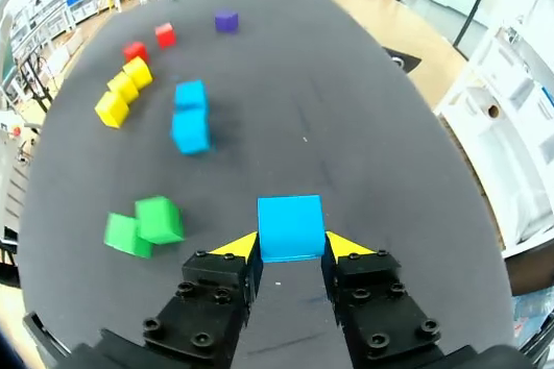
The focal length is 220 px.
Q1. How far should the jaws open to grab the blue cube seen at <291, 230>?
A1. Approximately 3.0 cm

